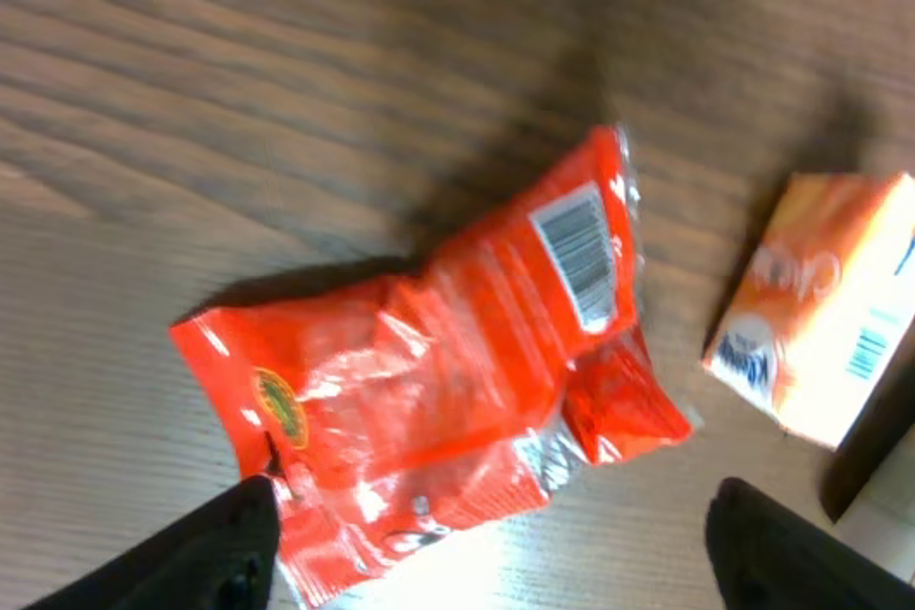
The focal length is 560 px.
When pixel columns are numbered from the right, which object has the smaller column index, the red snack packet @ (421, 395) or the barcode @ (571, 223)?
The barcode.
If the red snack packet @ (421, 395) were moved to the other side of the barcode, which way would it travel in the picture, right or left?
Right.
